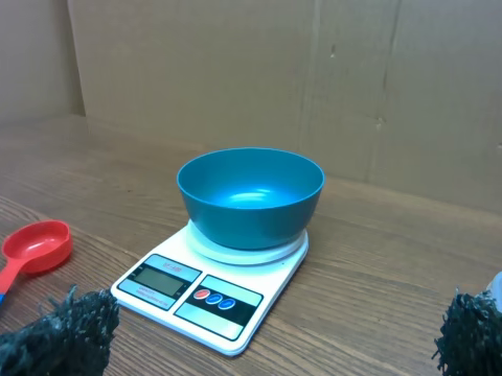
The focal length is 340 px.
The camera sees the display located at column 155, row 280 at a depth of 34 centimeters.
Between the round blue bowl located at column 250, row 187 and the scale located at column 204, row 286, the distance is 17 centimeters.
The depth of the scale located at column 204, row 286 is 34 centimeters.
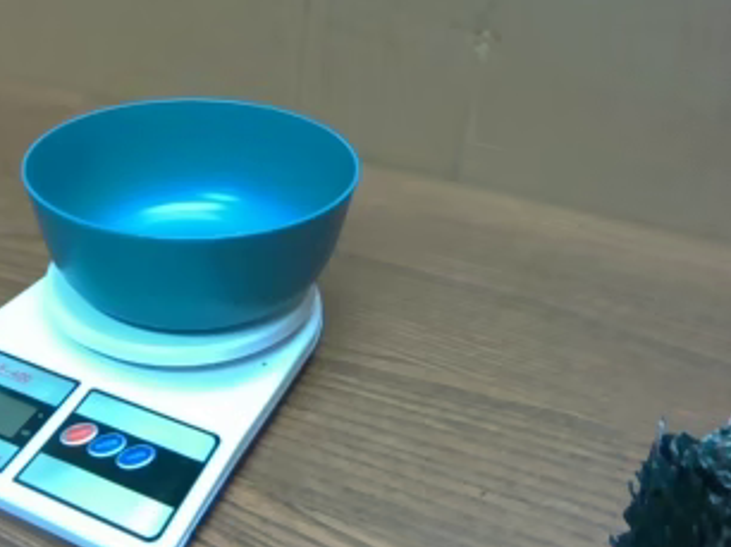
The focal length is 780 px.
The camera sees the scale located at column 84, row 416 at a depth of 34 centimeters.
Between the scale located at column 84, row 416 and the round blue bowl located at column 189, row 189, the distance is 17 centimeters.
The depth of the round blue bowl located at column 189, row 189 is 47 centimeters.
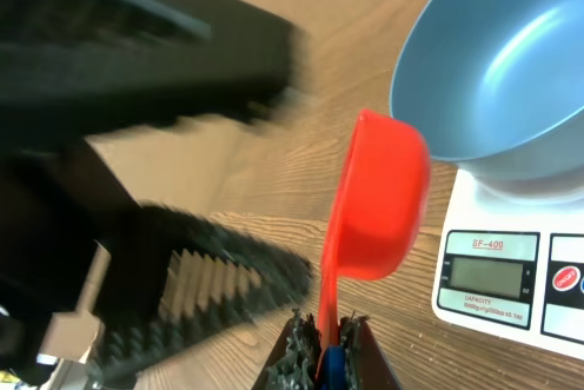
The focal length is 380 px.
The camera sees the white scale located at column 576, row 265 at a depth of 20 centimeters.
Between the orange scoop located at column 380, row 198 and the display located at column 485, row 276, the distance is 16 centimeters.
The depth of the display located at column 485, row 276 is 24 centimeters.
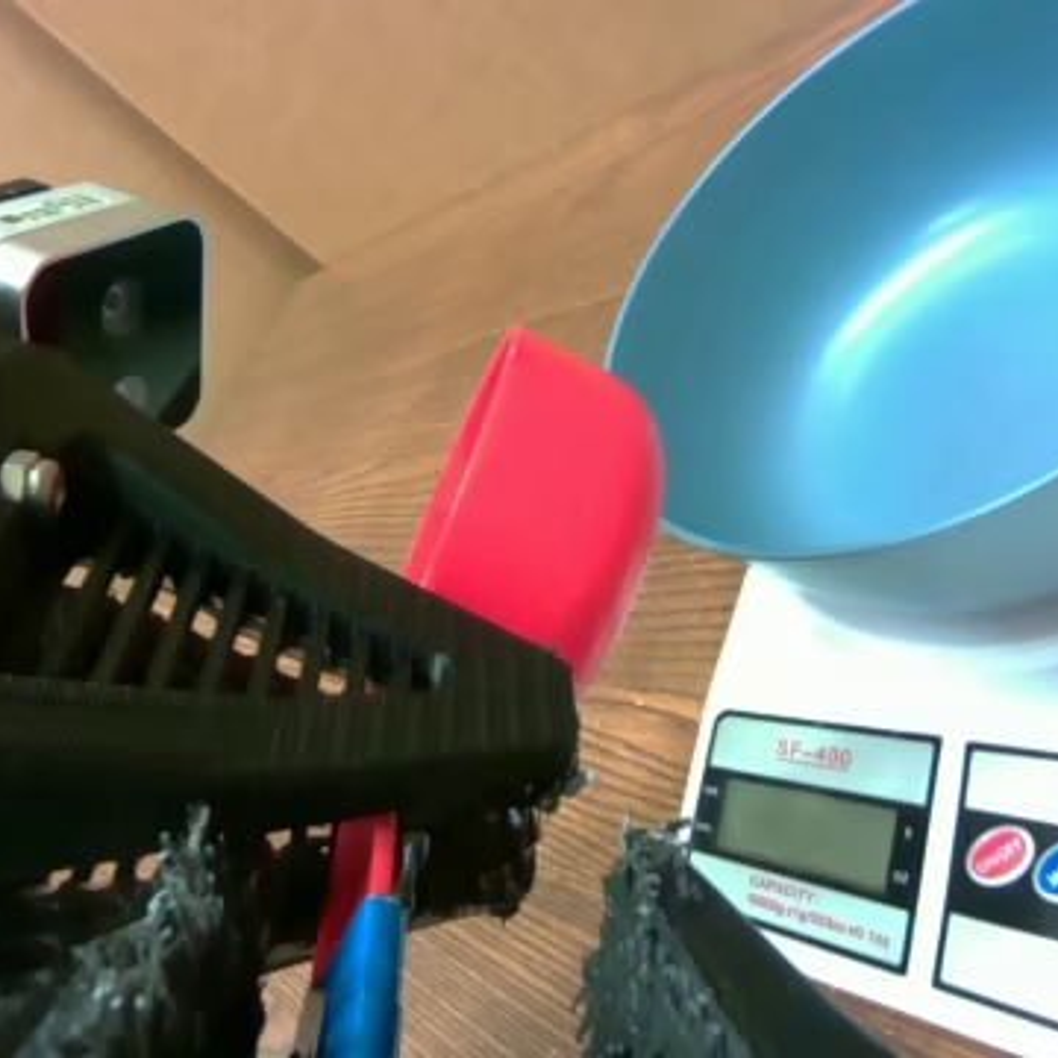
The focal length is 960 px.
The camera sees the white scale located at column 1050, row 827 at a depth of 20 centimeters.
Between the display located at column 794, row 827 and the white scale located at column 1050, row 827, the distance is 6 centimeters.
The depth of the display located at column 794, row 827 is 25 centimeters.
